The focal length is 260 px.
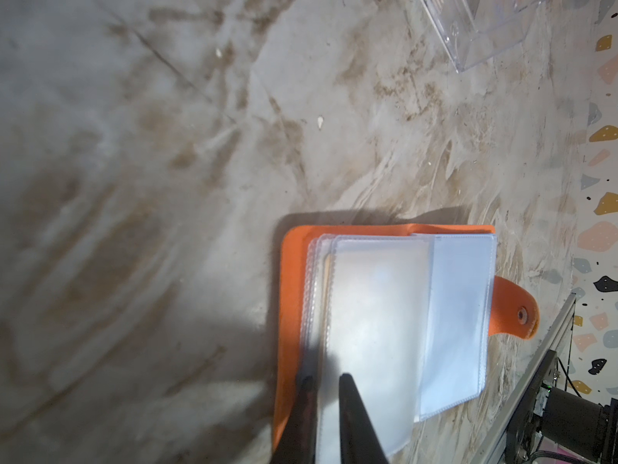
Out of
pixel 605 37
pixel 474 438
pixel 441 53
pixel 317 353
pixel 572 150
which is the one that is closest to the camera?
pixel 317 353

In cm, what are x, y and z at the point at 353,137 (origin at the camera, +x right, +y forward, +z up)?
(1.9, 10.7, 3.6)

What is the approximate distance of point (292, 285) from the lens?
8.8 centimetres

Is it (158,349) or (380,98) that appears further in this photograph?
(380,98)

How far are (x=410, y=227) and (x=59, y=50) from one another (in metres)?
0.123

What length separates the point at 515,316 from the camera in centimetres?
15.6

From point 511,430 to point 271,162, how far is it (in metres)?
0.393

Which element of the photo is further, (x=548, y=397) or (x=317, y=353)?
(x=548, y=397)

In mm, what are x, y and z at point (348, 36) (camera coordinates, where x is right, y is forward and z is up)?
(16, 102, 69)

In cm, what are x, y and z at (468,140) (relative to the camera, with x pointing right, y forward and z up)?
(10.5, 16.7, 5.6)

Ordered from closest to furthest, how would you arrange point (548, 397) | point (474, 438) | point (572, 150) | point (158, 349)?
point (158, 349) < point (474, 438) < point (548, 397) < point (572, 150)

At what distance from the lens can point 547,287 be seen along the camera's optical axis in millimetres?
349

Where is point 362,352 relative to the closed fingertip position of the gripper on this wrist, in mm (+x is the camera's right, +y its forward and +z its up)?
(15, 7, 11)

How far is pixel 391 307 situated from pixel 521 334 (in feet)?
0.389

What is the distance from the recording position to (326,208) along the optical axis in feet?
0.331

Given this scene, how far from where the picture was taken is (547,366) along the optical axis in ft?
1.127

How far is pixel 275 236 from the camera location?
89 mm

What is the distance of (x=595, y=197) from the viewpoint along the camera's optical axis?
47.5 centimetres

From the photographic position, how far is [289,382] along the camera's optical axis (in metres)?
0.089

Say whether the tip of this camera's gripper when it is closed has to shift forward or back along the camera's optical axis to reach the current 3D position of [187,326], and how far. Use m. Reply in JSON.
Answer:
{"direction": "back", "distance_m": 0.017}

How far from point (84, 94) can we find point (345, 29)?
0.086 m

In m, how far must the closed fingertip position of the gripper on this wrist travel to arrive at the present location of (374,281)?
0.042

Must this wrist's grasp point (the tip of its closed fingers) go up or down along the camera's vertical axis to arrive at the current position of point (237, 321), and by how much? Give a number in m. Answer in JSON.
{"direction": "up", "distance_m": 0.028}

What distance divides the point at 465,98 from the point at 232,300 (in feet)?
0.573

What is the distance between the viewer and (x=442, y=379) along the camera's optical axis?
0.137 meters
